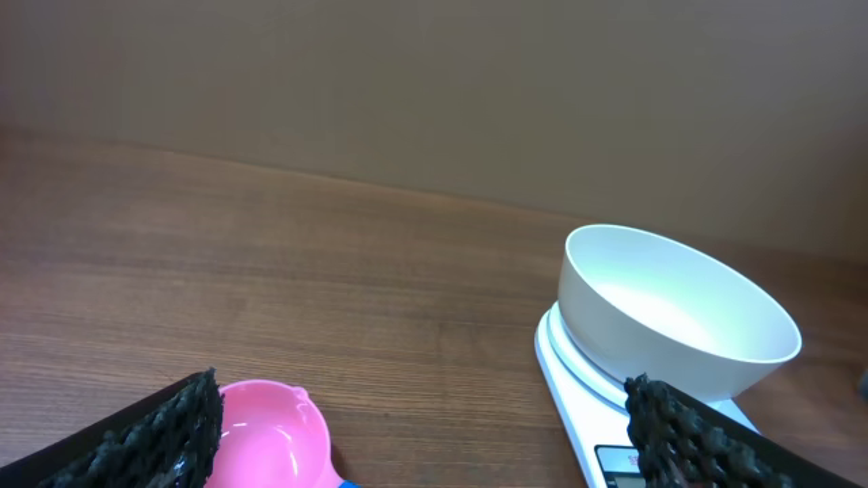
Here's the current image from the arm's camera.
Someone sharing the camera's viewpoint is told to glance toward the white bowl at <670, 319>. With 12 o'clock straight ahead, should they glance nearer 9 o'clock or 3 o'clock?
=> 3 o'clock
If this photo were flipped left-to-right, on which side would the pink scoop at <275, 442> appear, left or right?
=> right
